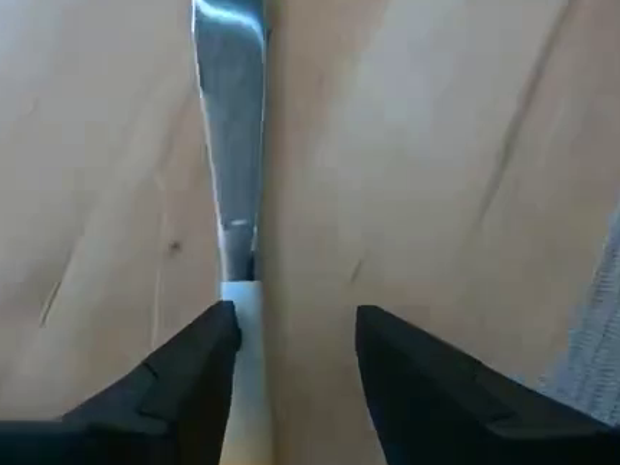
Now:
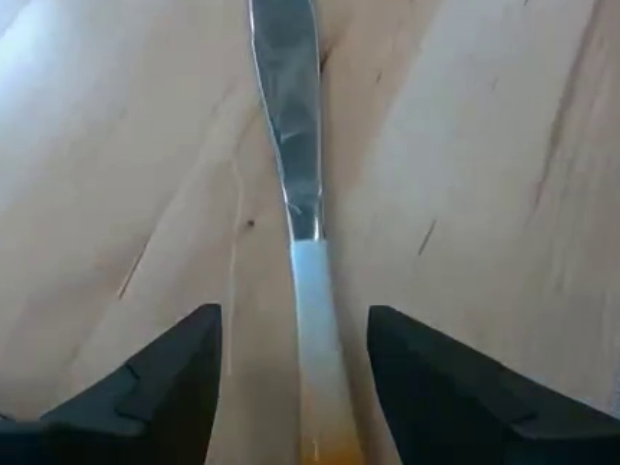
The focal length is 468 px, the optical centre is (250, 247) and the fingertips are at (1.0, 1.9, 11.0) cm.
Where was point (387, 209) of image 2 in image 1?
[322, 231]
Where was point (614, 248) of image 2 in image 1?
[550, 275]
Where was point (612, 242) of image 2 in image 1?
[548, 269]
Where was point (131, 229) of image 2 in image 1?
[52, 244]
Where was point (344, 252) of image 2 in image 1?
[280, 274]
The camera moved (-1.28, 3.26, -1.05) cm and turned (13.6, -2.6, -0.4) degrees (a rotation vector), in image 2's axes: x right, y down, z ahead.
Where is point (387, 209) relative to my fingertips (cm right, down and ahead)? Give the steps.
In image 1: (322, 231)
Lens distortion: small
Without the rotation = (322, 231) rotated by (-13.6, 2.6, 0.4) degrees = (345, 344)
Parallax in y = 344 - 209 = 135 px
Pixels from centre = 344 - 247 = 97 px
Depth = (focal length * move down - pixels from centre * move ahead) / parallax = (468 * 3.26 - 97 * (-1.05)) / 135 = (1525.68 - (-101.85)) / 135 = 1627.53 / 135 = 12.1 cm
Right of the camera = (x - centre x) * depth / focal length = (387 - 250) * 12.1 / 468 = 3.5 cm
Down from the camera = (y - centre y) * depth / focal length = (209 - 247) * 12.1 / 468 = -1.0 cm
Offset = (right, down, depth) - fingertips = (3.5, -1.0, 12.1) - (1.0, 1.9, 11.0) = (2.5, -2.9, 1.1) cm
Between the fingers? no
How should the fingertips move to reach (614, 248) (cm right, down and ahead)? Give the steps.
In image 1: (550, 275)
Lens distortion: small
Without the rotation = (550, 275) rotated by (-13.6, 2.6, 0.4) degrees = (595, 396)
Parallax in y = 396 - 248 = 148 px
Pixels from centre = 396 - 247 = 149 px
Depth = (focal length * move down - pixels from centre * move ahead) / parallax = (468 * 3.26 - 149 * (-1.05)) / 148 = (1525.68 - (-156.45)) / 148 = 1682.13 / 148 = 11.4 cm
Right of the camera = (x - centre x) * depth / focal length = (614 - 250) * 11.4 / 468 = 8.9 cm
Down from the camera = (y - centre y) * depth / focal length = (248 - 247) * 11.4 / 468 = 0.0 cm
Offset = (right, down, depth) - fingertips = (8.9, 0.0, 11.4) - (1.0, 1.9, 11.0) = (7.9, -1.9, 0.4) cm
Between the fingers? no
